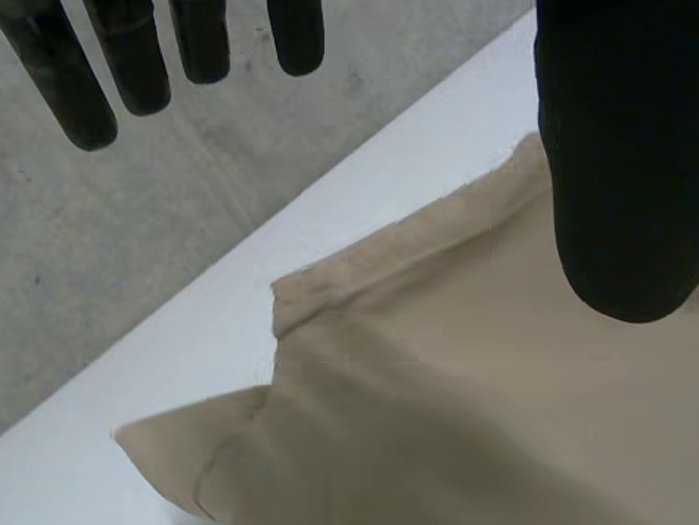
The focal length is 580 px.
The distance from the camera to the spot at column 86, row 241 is 55.6 cm.
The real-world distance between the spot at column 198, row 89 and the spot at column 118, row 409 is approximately 33.2 cm.
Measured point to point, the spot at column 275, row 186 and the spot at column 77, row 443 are 33.8 cm apart.
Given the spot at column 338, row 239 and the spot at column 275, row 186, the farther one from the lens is the spot at column 275, row 186.
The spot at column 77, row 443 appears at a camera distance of 46.1 cm.
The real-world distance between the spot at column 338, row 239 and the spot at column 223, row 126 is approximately 20.1 cm.
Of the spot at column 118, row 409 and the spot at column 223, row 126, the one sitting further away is the spot at column 223, row 126.
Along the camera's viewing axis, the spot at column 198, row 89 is 59.6 cm out.
